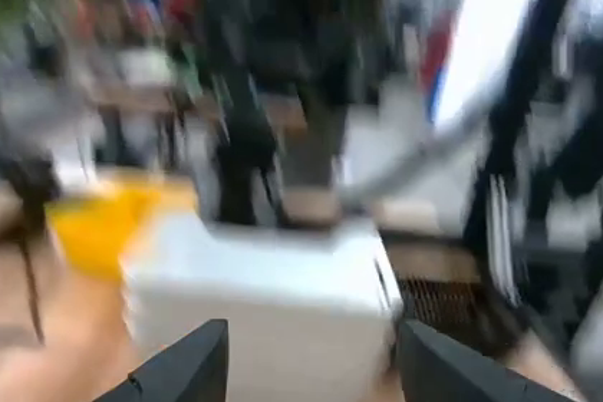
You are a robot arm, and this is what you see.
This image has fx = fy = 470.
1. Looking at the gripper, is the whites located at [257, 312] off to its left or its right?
Going by the photo, left.
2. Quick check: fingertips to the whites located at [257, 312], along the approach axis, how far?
Approximately 0.188m.
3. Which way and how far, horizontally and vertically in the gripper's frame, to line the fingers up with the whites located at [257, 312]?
It's 0.025m to the left and 0.084m down in the gripper's frame.
